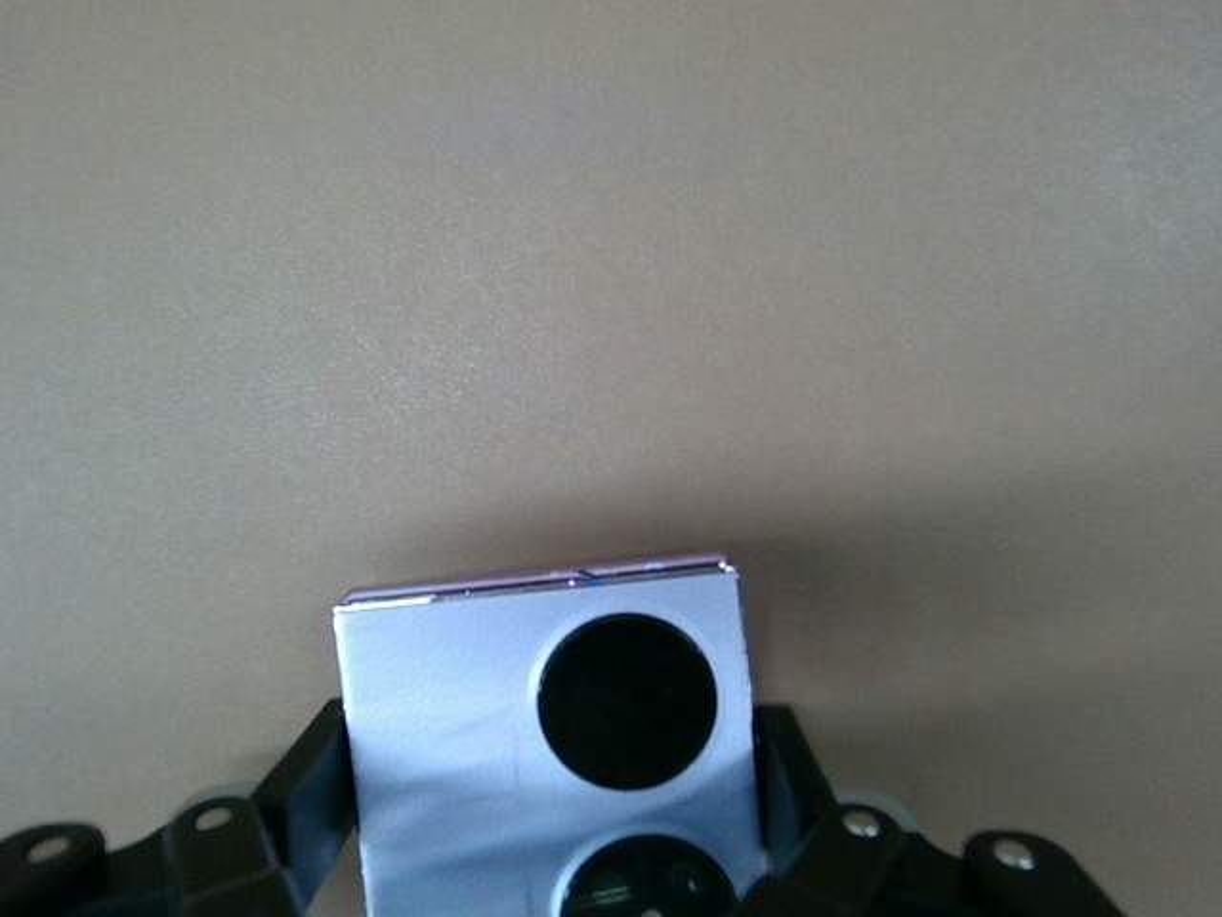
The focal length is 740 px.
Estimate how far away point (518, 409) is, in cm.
14.9
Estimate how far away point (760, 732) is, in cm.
14.1
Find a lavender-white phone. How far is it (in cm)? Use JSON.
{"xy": [545, 736], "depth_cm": 13.1}
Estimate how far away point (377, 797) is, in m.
0.132
